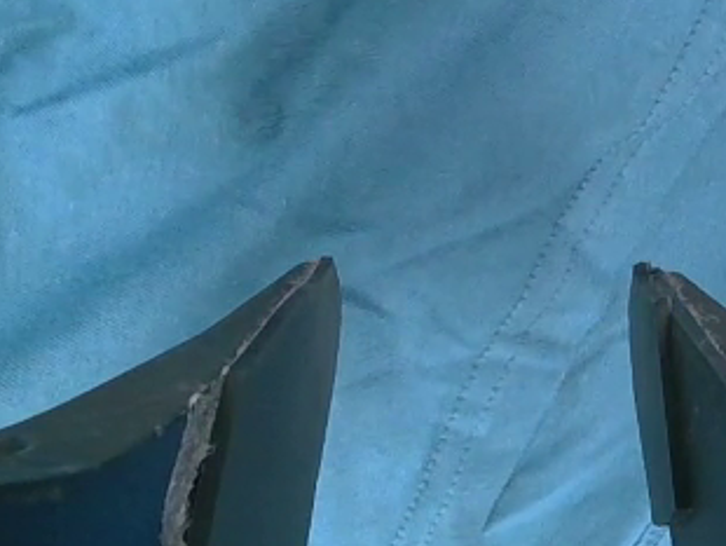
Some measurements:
extra camera distance point (448, 200) compared to point (333, 338) = 31 millimeters
greater camera distance (point (457, 533), point (233, 179)) = point (457, 533)
point (233, 179) → point (478, 544) length = 97 millimeters
closest to lens, point (478, 544) or point (340, 176) = point (340, 176)
measured depth of point (476, 319) = 191 millimeters
Distance (point (340, 176), point (476, 319)) = 42 millimeters
distance from point (448, 200) to point (333, 338) = 45 millimeters
